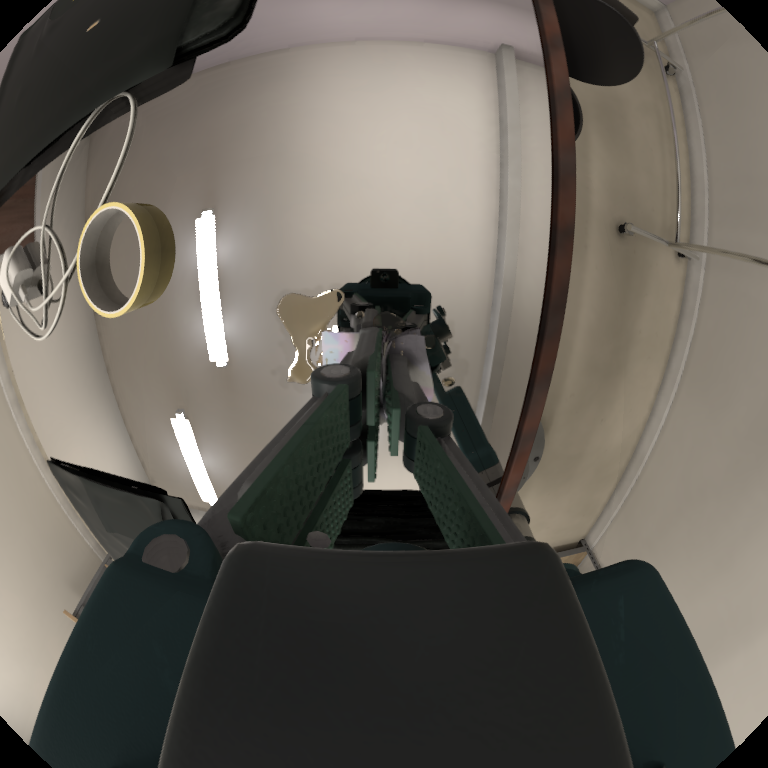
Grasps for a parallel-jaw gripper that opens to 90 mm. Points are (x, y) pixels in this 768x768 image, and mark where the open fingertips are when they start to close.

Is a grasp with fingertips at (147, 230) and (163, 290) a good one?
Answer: No

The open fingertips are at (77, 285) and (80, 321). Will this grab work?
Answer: No

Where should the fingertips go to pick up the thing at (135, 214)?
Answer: [[119, 227], [121, 189]]

